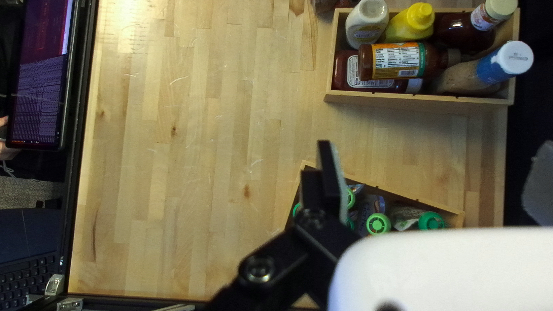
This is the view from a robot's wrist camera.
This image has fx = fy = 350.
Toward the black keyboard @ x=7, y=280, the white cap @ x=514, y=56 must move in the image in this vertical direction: down.
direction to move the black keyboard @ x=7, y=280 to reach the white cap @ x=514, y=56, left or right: right
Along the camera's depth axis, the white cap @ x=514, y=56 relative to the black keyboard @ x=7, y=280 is closer.
